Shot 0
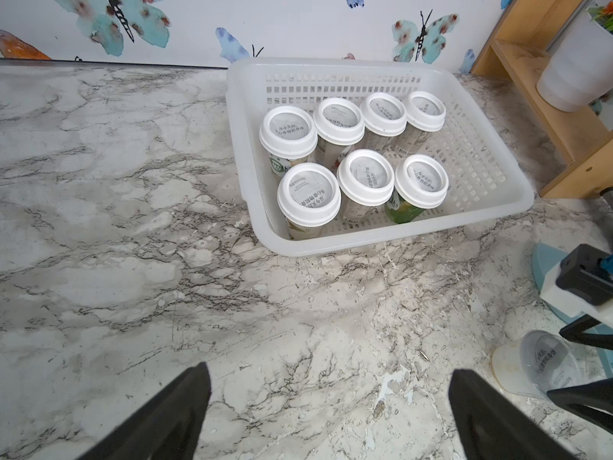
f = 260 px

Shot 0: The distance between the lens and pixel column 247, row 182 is 25.2 cm.
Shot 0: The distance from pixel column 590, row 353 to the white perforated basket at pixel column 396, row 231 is 34.9 cm.
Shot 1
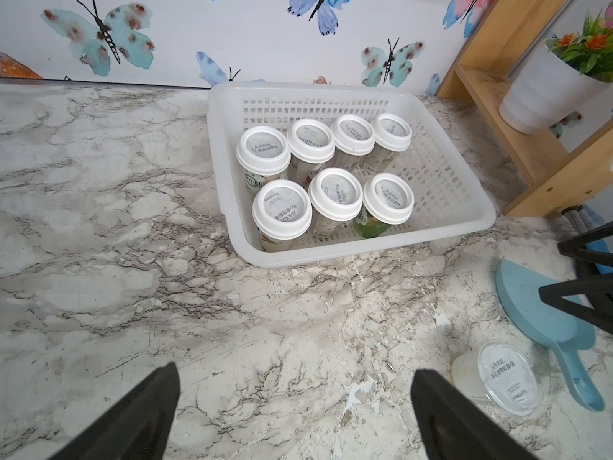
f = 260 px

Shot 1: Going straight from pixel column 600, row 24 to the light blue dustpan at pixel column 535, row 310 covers 45.9 cm.
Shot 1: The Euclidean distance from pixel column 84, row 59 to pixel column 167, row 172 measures 26.0 cm.
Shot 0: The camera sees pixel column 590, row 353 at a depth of 31.9 cm.
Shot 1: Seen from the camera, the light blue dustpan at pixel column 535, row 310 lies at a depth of 40.9 cm.
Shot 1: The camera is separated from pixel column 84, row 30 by 39.8 cm.
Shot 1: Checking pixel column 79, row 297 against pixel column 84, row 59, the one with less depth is pixel column 79, row 297.
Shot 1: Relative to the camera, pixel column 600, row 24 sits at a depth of 45.8 cm.
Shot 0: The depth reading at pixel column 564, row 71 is 43.6 cm.
